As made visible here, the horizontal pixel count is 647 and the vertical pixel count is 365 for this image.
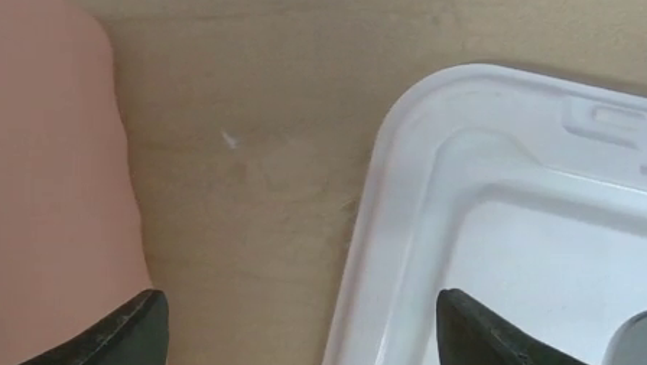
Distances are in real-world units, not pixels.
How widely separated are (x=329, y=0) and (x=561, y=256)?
0.388 ft

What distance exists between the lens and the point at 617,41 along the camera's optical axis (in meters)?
0.209

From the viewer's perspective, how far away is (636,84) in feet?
0.688

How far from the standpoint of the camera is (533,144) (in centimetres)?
21.2

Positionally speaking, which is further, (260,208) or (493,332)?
(260,208)

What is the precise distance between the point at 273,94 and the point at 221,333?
9.5cm

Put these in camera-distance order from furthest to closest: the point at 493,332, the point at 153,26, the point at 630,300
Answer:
the point at 153,26
the point at 630,300
the point at 493,332

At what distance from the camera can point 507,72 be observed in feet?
0.692

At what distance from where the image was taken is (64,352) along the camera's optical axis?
97mm

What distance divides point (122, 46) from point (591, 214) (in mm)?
178

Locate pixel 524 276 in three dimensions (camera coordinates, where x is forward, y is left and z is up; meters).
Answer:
(0.217, -0.070, -0.033)

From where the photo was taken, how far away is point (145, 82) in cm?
23.6

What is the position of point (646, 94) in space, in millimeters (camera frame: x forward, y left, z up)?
(210, -105, 28)

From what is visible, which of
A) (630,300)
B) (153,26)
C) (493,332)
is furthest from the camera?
(153,26)

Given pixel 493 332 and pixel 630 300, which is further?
pixel 630 300

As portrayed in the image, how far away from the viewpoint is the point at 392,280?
0.731ft

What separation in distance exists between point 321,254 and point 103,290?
8.0 cm

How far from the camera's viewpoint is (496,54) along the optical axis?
0.708ft

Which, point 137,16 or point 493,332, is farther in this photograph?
point 137,16

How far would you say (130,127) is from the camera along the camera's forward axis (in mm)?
239

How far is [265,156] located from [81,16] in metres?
0.079

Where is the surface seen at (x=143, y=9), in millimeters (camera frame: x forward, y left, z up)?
(233, 66, 63)

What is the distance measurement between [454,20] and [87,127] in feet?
0.411
